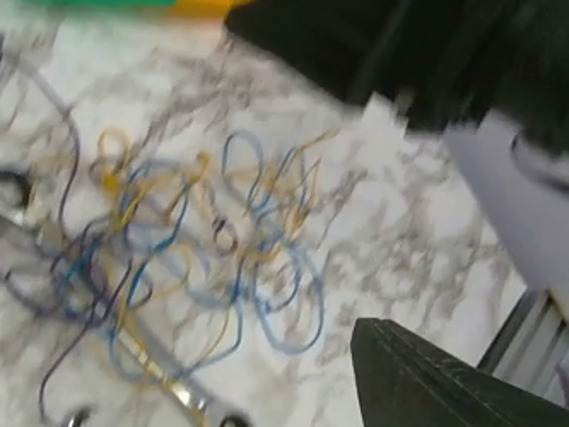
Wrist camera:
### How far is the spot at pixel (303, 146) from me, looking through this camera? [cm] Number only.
57.1

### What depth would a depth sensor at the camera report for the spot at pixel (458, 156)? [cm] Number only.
75.3

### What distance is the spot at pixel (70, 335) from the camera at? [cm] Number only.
36.2

